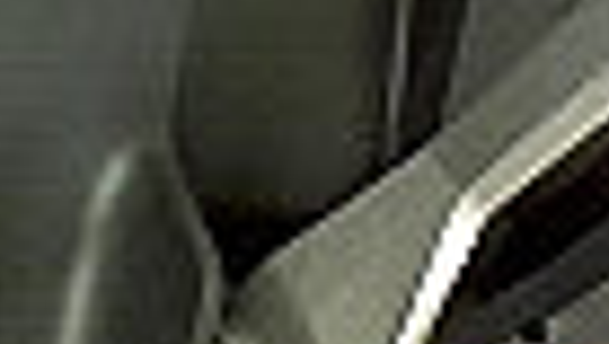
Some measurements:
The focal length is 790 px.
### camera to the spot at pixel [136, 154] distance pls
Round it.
30 cm

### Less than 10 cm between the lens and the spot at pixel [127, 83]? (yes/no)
No

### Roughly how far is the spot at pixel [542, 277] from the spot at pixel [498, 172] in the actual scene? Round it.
4 cm

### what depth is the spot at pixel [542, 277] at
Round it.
26 cm

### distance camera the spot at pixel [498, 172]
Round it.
27 cm

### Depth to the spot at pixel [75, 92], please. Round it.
28 cm

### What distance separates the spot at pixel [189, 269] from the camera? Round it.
29 cm

